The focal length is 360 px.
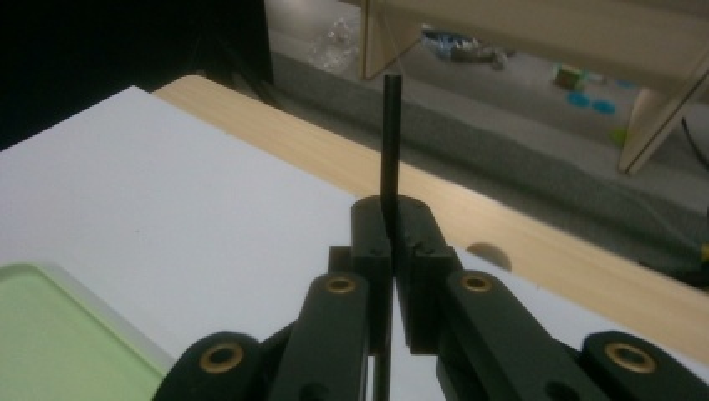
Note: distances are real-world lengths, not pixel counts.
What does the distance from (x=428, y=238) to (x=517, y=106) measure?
1378 millimetres

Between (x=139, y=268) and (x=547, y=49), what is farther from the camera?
(x=547, y=49)

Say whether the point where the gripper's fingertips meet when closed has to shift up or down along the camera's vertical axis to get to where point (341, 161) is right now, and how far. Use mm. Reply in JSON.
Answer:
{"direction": "up", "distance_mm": 53}

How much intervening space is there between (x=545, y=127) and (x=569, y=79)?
0.35 metres

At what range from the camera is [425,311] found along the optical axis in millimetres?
76

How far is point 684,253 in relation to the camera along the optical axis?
100.8 cm

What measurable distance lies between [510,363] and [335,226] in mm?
313

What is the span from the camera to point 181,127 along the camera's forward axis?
17.98 inches

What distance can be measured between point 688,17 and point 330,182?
101.6cm

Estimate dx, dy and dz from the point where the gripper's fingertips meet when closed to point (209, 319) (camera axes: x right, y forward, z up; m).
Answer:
(-0.128, 0.186, -0.092)

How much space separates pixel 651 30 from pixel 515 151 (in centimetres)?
43.3

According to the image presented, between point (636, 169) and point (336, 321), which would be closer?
point (336, 321)

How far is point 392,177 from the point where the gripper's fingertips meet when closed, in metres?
0.01

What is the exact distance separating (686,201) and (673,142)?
0.850ft

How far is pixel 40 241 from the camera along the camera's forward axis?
1.135ft

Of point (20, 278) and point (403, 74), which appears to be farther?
point (403, 74)

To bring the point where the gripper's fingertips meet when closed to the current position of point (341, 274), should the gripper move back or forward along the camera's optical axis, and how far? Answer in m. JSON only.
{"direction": "back", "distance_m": 0.037}

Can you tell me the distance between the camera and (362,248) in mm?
81

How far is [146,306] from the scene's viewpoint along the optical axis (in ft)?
1.00

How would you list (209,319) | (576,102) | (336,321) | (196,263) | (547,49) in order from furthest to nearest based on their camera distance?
(576,102), (547,49), (196,263), (209,319), (336,321)

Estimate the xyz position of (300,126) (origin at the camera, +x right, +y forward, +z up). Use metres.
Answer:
(-0.070, 0.476, 0.097)

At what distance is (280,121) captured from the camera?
0.48m

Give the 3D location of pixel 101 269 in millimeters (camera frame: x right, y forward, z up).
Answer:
(-229, 327, -63)

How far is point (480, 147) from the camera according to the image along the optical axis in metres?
1.21

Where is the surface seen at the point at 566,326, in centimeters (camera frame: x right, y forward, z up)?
(17.4, 29.6, -10.4)

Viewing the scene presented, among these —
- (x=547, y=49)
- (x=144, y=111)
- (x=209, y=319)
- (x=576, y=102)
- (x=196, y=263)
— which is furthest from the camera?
(x=576, y=102)

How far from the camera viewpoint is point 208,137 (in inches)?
17.50
